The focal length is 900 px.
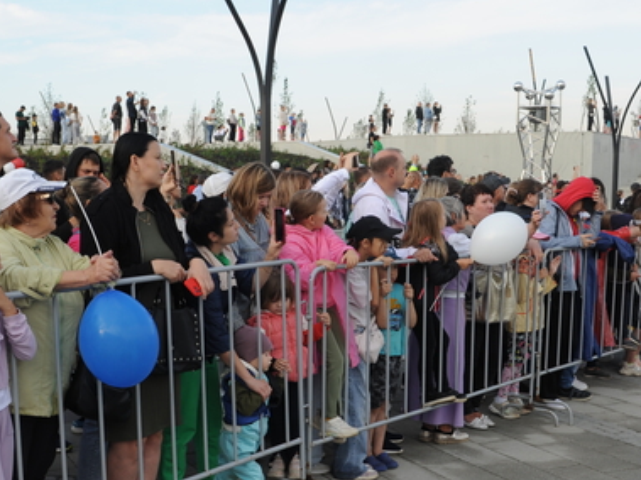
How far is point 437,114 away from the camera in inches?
1945

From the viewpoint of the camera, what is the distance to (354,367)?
5.40 meters

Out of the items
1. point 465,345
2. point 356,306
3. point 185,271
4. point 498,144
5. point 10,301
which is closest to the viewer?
point 10,301

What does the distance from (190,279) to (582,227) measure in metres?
4.88

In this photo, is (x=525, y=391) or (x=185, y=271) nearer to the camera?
(x=185, y=271)

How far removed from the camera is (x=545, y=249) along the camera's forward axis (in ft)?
23.8

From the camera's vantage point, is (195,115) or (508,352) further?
(195,115)

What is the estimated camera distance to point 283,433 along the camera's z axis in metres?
5.08

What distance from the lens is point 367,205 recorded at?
6.56m

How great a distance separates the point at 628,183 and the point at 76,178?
4499 cm

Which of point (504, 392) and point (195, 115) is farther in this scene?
point (195, 115)

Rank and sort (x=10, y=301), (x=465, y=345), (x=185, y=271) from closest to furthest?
(x=10, y=301) → (x=185, y=271) → (x=465, y=345)

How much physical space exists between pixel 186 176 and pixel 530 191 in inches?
841

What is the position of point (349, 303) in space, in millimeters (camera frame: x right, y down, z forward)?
(171, 381, 5369)

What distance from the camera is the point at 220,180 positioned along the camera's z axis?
21.3 feet

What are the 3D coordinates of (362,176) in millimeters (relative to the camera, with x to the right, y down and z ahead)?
(357, -535, 7689)

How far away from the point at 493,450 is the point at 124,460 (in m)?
2.94

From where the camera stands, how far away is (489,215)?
662 cm

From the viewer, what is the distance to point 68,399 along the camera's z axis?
3.92 m

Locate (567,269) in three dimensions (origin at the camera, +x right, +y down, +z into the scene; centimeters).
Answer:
(202, 25, 741)

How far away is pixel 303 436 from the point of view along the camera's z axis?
16.6ft

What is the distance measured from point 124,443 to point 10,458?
2.02 feet

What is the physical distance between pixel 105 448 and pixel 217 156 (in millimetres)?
33753
